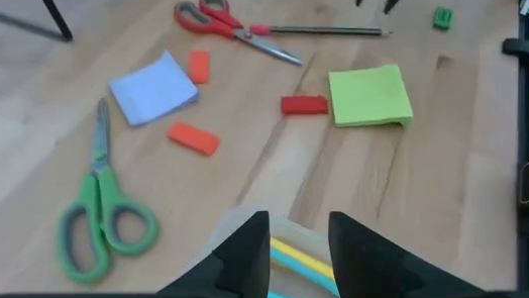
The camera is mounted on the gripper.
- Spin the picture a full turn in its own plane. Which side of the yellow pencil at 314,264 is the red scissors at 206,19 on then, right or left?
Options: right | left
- left
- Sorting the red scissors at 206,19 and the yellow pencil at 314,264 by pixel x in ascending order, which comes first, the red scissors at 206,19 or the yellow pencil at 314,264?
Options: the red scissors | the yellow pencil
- the red scissors
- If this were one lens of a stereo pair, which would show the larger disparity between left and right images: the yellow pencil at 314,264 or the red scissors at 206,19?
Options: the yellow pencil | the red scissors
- the yellow pencil
